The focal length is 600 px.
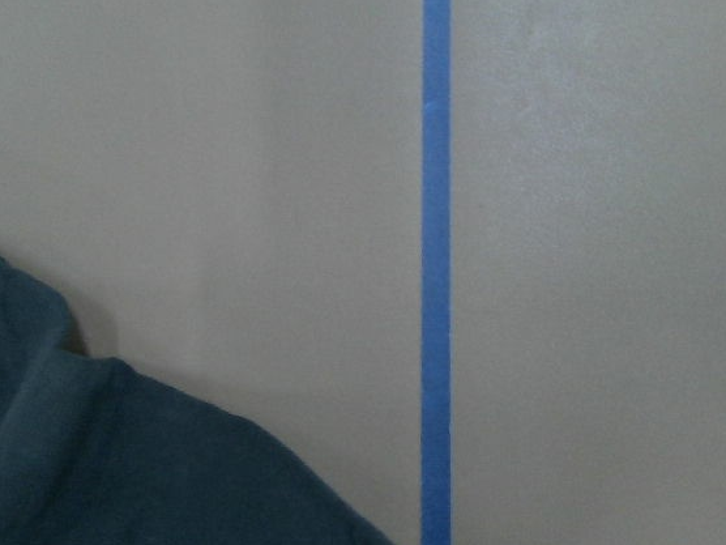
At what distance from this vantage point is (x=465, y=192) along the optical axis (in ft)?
0.719

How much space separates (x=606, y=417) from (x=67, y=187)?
222 mm

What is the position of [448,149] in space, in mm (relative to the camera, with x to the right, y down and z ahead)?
(31, -45, 223)

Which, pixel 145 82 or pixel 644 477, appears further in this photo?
pixel 145 82

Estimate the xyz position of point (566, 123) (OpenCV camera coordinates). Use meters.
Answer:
(0.072, -0.053, 0.218)

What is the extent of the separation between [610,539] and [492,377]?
0.062 m

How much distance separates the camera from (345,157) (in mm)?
229

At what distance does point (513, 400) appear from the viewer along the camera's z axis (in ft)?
0.670

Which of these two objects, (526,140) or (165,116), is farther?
(165,116)

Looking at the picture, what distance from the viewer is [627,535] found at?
19.2 centimetres

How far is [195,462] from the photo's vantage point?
0.210m

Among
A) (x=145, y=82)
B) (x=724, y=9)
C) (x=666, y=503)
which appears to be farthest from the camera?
(x=145, y=82)

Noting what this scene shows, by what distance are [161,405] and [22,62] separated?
0.161 meters

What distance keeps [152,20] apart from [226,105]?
0.170 feet

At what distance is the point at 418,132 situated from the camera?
0.226 meters

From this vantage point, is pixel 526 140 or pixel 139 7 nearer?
pixel 526 140

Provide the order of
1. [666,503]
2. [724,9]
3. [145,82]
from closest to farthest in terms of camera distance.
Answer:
[666,503]
[724,9]
[145,82]

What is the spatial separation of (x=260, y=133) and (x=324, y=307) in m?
0.074

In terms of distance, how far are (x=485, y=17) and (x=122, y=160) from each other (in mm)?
152

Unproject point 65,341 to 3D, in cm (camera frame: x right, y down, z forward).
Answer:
(-11.5, 2.7, 23.2)

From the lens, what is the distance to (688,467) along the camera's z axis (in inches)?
7.56

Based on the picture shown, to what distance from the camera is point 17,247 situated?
0.243 meters

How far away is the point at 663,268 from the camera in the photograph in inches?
8.03
